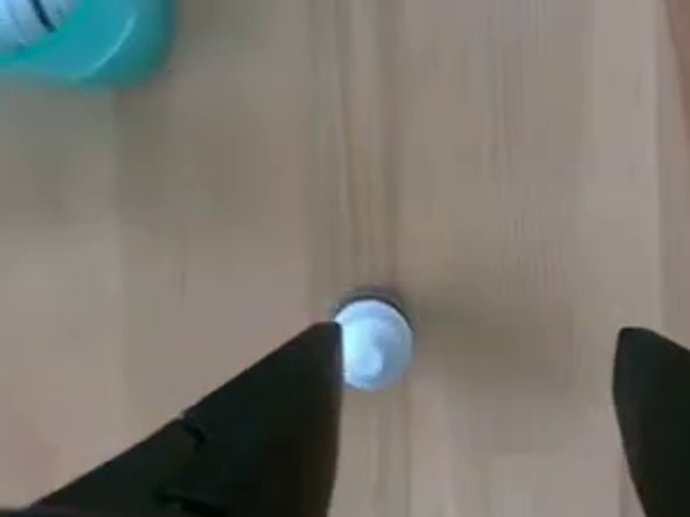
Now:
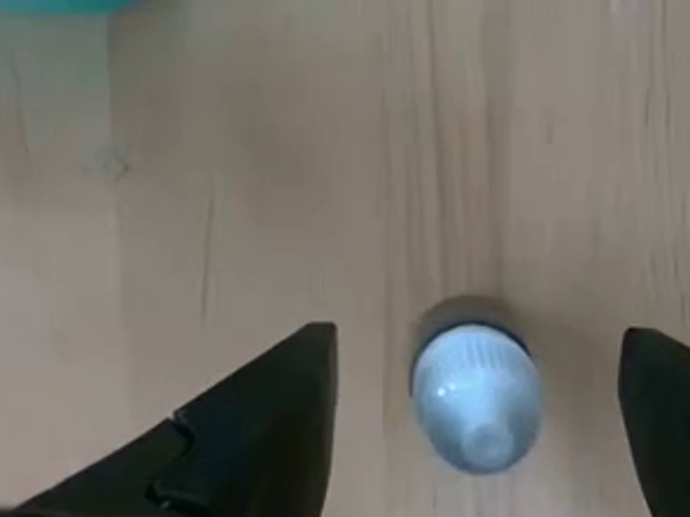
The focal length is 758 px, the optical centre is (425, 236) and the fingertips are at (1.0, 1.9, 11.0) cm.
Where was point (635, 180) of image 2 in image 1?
[488, 203]
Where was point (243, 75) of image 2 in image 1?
[213, 134]
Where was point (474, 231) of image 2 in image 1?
[376, 241]
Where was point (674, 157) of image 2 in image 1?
[515, 187]
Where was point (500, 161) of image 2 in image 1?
[393, 192]
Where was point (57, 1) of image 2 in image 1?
[86, 86]
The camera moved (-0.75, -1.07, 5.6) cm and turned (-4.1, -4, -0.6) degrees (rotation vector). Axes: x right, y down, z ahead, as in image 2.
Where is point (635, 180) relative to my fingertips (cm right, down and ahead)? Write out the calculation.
Same point in image 1: (488, 203)
Lens distortion: small
Without the rotation = (488, 203) rotated by (4.1, 4, 0.6) degrees = (543, 149)
Shift in x = 543 − 635 = -92 px
Pixels from centre = 543 − 425 = 118 px
Depth = (focal length × move right − pixels from centre × move ahead) ÷ shift = (758 × (-0.75) − 118 × 5.6) ÷ (-92) = (-568.5 − 660.8) ÷ (-92) = -1229.3 ÷ (-92) = 13.4 cm
Right of the camera = (x − centre x) × depth ÷ focal length = (635 − 425) × 13.4 ÷ 758 = 3.7 cm
Down from the camera = (y − centre y) × depth ÷ focal length = (180 − 236) × 13.4 ÷ 758 = -1.0 cm
From the fingertips = (right, down, depth) − fingertips = (3.7, -1.0, 13.4) − (1.0, 1.9, 11.0) = (2.7, -2.9, 2.4) cm
Between the fingers? no
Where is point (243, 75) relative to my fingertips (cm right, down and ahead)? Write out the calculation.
Same point in image 1: (213, 134)
Lens distortion: small
Without the rotation = (213, 134) rotated by (4.1, 4, 0.6) degrees = (268, 78)
Shift in x = 268 − 243 = 25 px
Pixels from centre = 268 − 425 = -157 px
Depth = (focal length × move right − pixels from centre × move ahead) ÷ shift = (758 × (-0.75) − (-157) × 5.6) ÷ 25 = (-568.5 − (-879.2)) ÷ 25 = 310.7 ÷ 25 = 12.4 cm
Right of the camera = (x − centre x) × depth ÷ focal length = (243 − 425) × 12.4 ÷ 758 = -3.0 cm
Down from the camera = (y − centre y) × depth ÷ focal length = (75 − 236) × 12.4 ÷ 758 = -2.6 cm
From the fingertips = (right, down, depth) − fingertips = (-3.0, -2.6, 12.4) − (1.0, 1.9, 11.0) = (-4.0, -4.5, 1.4) cm
Between the fingers? no
